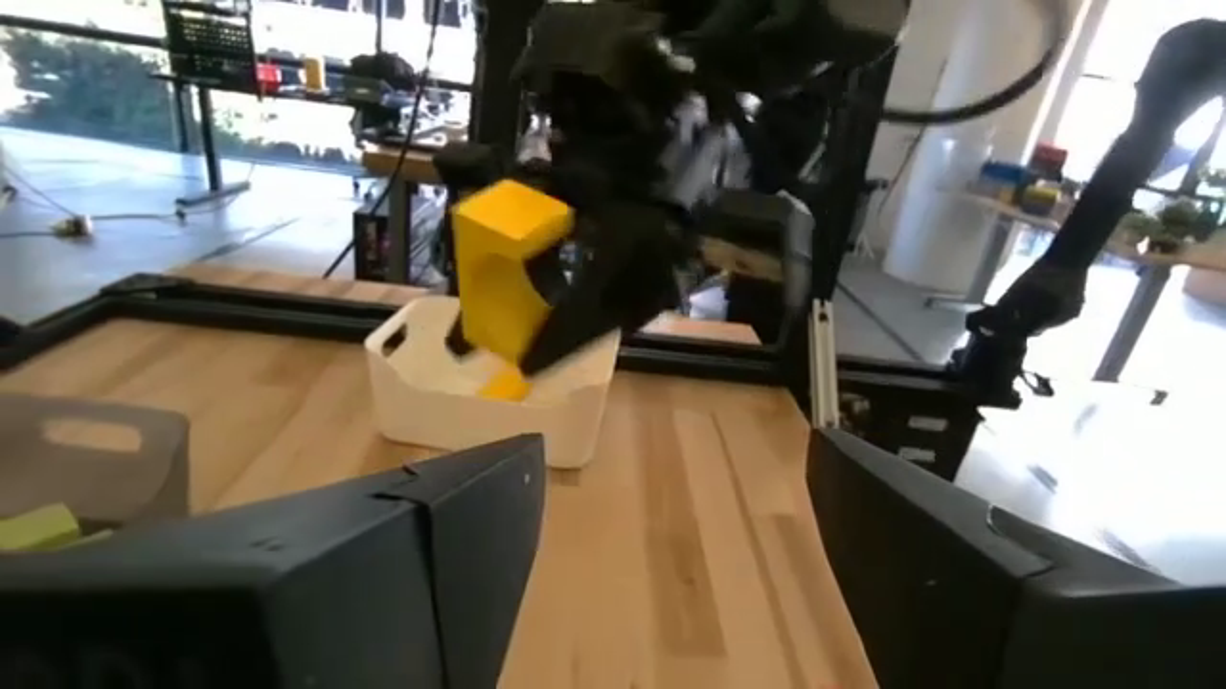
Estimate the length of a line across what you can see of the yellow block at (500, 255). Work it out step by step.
Real size ~ 7.0 cm
Endpoints: (477, 345), (520, 184)
Size in pixels = sqrt((520 - 477)**2 + (345 - 184)**2) = 167 px
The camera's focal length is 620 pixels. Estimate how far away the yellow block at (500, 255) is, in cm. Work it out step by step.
Depth = focal length * real size / size in pixels = 620 * 7.0 / 167 = 26.0 cm
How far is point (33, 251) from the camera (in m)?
2.68
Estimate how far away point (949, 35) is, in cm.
360.1
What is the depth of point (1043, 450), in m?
2.65
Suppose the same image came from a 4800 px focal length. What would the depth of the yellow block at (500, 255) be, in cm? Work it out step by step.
Depth = focal length * real size / size in pixels = 4800 * 7.0 / 167 = 201.2 cm
